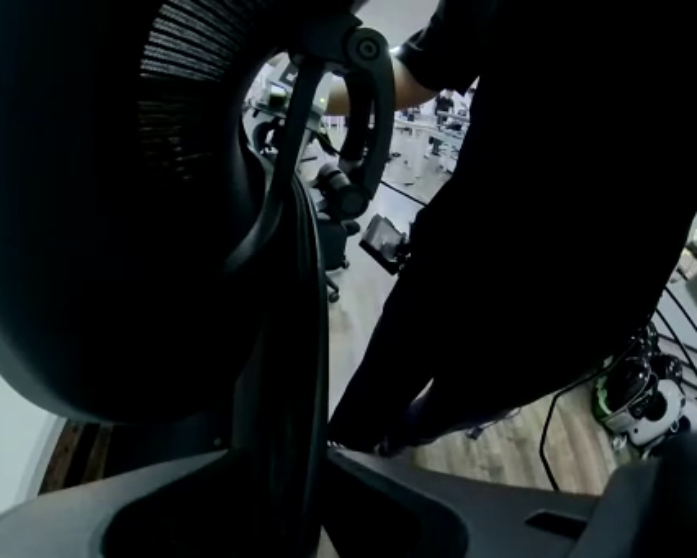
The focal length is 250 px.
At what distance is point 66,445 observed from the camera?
0.454 meters

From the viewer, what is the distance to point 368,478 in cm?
6.3

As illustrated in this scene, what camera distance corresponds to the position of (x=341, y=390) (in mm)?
1103

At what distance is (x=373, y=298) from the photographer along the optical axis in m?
1.660

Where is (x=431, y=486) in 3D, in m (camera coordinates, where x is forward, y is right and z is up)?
(0.055, 0.027, -0.056)

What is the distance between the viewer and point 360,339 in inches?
54.05

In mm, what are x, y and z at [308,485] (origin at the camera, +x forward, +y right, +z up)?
(71, -11, -76)

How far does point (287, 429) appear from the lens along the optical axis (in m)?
0.083

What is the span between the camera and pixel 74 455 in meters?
0.470

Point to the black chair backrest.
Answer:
(92,179)

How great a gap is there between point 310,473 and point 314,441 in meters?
0.013

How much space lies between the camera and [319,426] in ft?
0.271

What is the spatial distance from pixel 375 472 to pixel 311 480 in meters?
0.026
